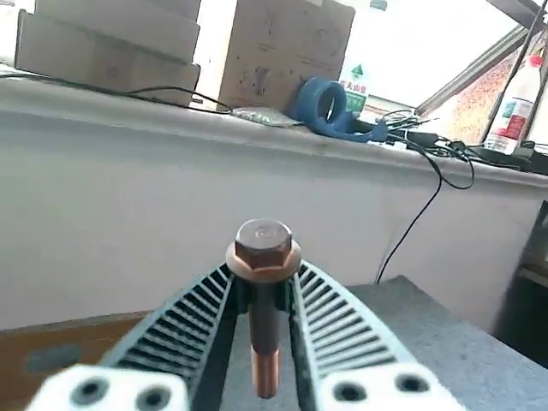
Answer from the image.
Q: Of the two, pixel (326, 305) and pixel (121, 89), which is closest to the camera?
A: pixel (326, 305)
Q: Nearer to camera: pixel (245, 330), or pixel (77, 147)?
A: pixel (77, 147)
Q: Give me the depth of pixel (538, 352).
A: 112.6 cm
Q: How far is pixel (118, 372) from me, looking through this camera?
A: 7.4 cm
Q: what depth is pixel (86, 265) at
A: 43.8 cm
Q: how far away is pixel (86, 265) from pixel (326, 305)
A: 40.9 cm
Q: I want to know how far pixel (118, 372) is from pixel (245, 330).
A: 46.1 cm
